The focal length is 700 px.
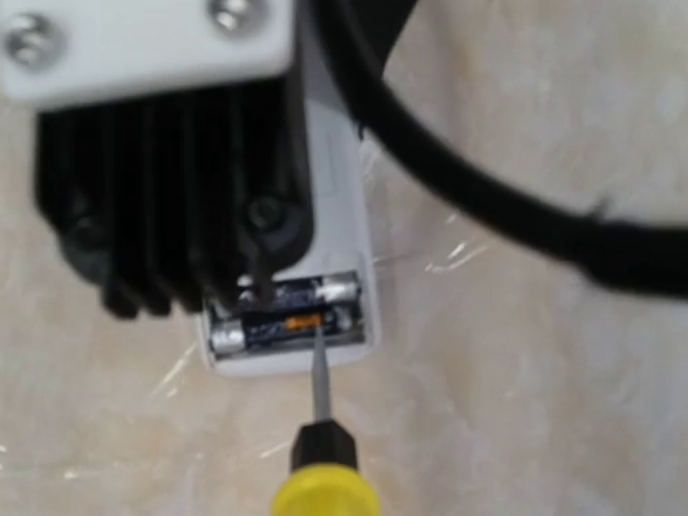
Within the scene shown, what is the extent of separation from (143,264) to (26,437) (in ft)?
0.51

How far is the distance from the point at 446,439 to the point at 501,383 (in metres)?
0.03

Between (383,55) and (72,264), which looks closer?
(72,264)

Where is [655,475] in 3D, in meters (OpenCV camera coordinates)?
(0.120, 0.083, 0.250)

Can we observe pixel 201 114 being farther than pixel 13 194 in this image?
No

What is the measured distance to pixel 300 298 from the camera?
0.668 ft

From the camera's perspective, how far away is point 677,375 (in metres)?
0.25

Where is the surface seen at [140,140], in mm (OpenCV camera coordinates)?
(-24, -14, 81)

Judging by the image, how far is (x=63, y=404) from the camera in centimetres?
20.6

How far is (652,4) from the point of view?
0.25 m

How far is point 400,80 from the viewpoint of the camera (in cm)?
22.7

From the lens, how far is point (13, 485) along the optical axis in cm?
20.2

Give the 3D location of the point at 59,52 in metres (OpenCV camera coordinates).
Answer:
(-0.033, -0.024, 0.077)

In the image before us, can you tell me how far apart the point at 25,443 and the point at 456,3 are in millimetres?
202

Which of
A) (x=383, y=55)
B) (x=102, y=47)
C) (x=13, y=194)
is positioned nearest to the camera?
(x=102, y=47)

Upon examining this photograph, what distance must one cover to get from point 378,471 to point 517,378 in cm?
5.7

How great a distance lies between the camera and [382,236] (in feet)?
0.74

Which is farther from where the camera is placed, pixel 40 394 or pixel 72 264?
pixel 40 394

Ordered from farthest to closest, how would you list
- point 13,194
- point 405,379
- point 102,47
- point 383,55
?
point 405,379, point 13,194, point 383,55, point 102,47

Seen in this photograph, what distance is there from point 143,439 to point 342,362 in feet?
0.22

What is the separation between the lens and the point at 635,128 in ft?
0.80

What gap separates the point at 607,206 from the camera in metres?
0.24

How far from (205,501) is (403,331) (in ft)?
0.28
